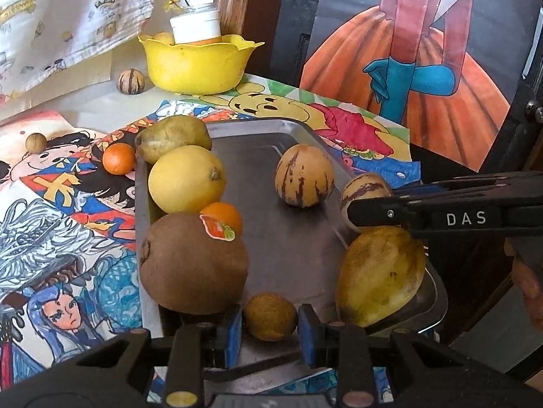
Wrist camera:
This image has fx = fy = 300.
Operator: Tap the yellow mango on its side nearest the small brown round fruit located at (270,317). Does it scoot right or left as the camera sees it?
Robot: Right.
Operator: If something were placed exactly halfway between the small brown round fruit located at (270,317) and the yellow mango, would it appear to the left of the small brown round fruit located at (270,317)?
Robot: No.
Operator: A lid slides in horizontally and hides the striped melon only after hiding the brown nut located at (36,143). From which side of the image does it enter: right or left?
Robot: Left.
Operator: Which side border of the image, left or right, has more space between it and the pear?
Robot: Right.
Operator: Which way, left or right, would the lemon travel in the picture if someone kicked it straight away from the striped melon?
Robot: Left.
